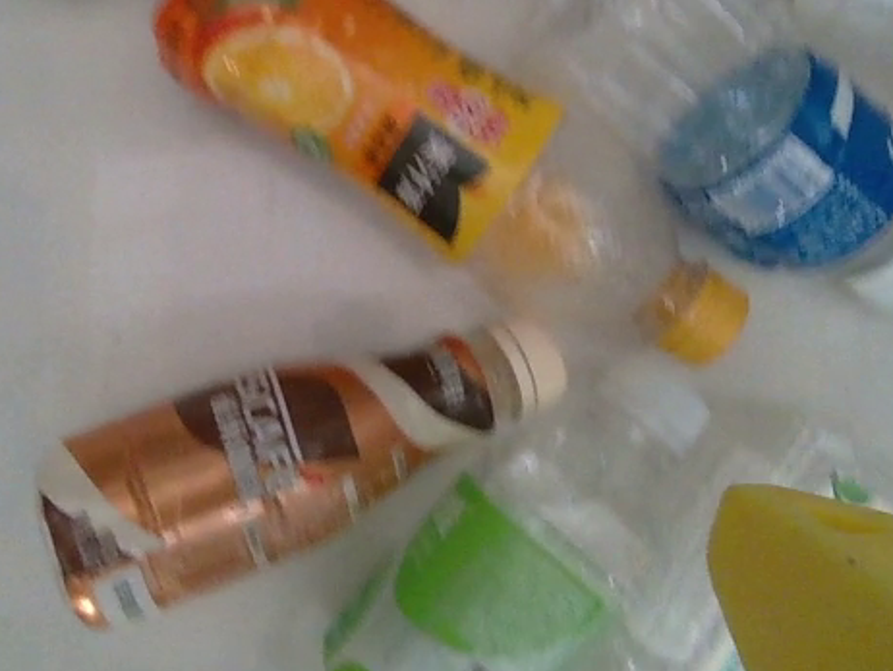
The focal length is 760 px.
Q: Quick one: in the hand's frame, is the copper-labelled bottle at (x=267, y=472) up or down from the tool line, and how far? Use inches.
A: down: 3.1 inches
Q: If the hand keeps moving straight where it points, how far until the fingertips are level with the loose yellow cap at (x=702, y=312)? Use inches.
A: roughly 5.1 inches
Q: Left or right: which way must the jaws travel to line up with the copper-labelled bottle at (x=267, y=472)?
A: left
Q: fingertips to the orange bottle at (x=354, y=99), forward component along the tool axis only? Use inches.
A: roughly 6.0 inches
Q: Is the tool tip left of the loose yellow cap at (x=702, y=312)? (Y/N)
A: Y
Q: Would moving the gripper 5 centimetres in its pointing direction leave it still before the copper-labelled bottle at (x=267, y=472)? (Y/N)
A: Y
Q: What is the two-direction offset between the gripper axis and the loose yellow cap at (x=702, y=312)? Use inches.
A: right: 4.3 inches; down: 1.9 inches
